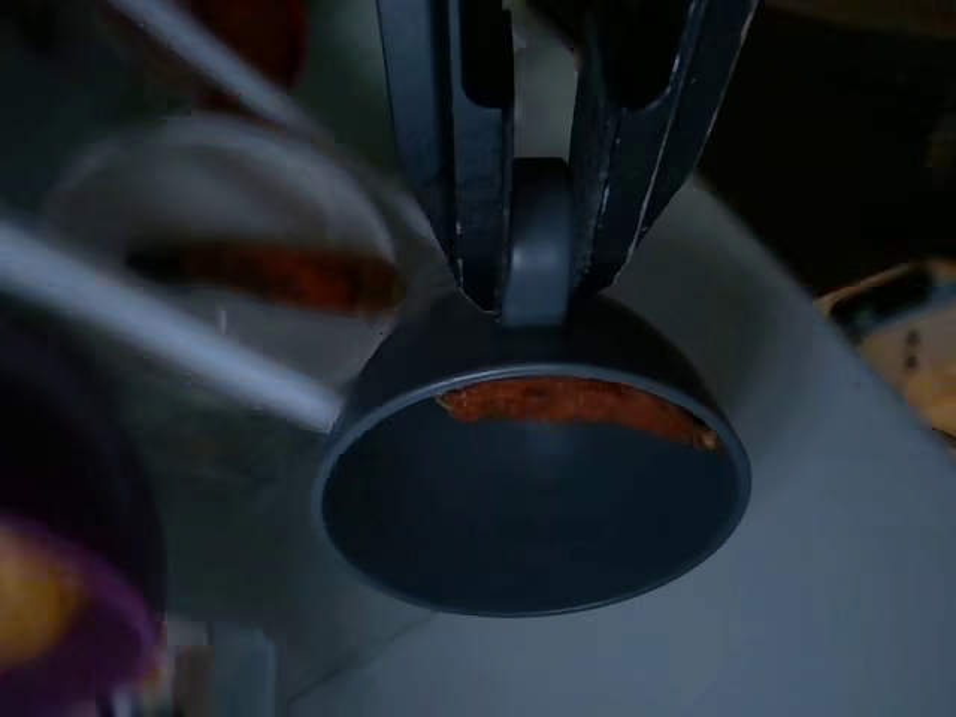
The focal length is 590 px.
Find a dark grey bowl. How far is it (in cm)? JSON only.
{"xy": [502, 519], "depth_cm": 19.8}
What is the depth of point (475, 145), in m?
0.072
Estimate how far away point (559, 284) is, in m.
0.100
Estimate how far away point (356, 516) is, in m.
0.167
